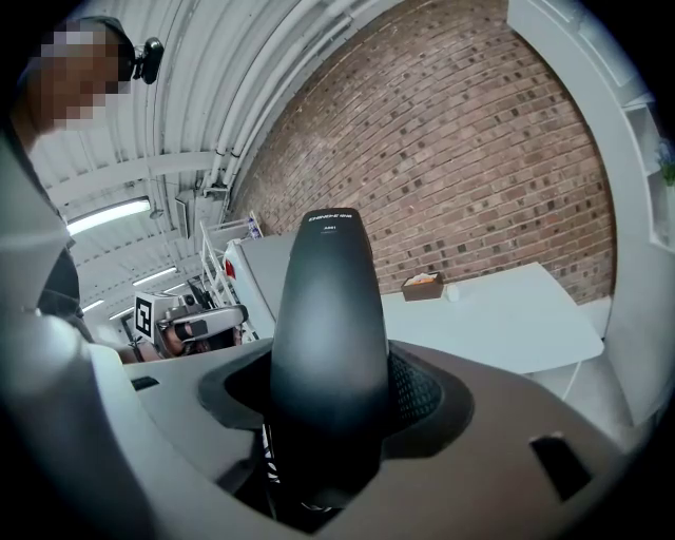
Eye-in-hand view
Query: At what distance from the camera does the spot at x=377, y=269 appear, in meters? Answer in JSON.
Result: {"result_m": 1.098}
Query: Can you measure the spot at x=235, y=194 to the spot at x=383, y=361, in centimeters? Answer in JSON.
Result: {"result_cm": 276.5}
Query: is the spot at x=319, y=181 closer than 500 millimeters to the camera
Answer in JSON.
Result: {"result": false}
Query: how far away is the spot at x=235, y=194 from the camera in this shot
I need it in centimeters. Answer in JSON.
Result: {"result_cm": 208.2}
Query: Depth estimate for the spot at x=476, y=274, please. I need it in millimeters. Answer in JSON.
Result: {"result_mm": 712}
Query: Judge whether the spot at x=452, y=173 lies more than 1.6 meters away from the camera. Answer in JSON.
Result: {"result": false}
